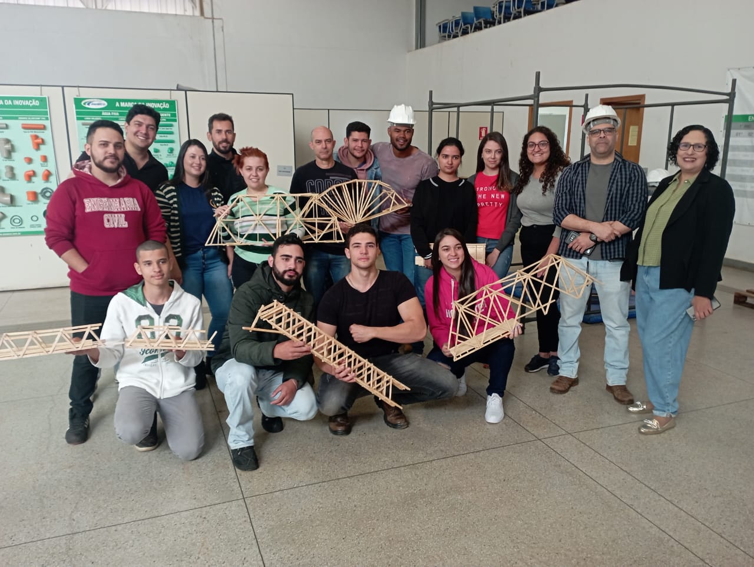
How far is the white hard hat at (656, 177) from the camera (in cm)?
505.5
